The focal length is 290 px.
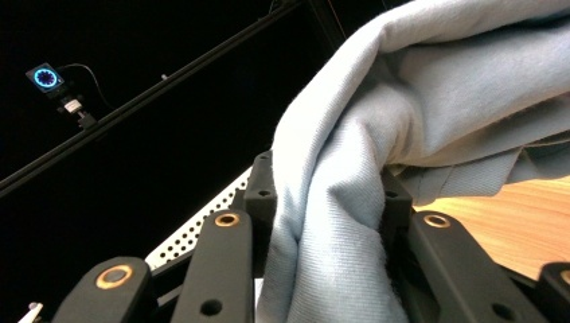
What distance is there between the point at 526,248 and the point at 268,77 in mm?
1148

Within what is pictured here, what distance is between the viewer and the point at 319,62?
140.6 centimetres

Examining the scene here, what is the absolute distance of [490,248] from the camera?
10.93 inches

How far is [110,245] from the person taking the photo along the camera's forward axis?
1.04m

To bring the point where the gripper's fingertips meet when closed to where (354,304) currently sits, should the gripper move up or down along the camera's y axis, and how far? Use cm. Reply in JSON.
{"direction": "down", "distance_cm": 2.5}

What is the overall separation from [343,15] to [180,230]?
1.31 metres

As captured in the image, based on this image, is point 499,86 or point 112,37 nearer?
point 499,86

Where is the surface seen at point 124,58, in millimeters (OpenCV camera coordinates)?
(-554, -355, 1004)

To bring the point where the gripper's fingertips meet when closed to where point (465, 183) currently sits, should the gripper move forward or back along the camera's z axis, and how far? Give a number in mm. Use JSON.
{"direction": "forward", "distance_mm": 19}

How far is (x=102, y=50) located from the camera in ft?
3.18

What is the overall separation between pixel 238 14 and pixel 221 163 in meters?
0.61

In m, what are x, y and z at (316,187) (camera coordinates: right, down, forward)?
(0.008, 0.007, 0.075)

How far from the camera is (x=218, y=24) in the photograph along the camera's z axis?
1148 millimetres

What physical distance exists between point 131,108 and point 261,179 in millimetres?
1076

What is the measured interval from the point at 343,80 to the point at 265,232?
4.7 cm

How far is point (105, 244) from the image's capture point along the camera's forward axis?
1.03 m

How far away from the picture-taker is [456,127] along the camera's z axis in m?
0.10

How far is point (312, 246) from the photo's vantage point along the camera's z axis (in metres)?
0.07

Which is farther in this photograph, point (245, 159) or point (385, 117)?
point (245, 159)

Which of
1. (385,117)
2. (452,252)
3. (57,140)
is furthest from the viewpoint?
(57,140)

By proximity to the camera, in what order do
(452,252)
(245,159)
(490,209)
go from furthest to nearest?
(245,159) → (490,209) → (452,252)

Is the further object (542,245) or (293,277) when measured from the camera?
(542,245)

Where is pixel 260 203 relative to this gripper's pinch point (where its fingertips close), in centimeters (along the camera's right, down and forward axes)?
(-1.5, 0.5, -3.5)

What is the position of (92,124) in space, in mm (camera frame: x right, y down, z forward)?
(-634, -121, 956)

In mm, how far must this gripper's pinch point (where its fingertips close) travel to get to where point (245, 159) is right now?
1165

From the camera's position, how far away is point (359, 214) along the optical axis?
74 mm

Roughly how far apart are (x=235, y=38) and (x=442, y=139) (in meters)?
1.20
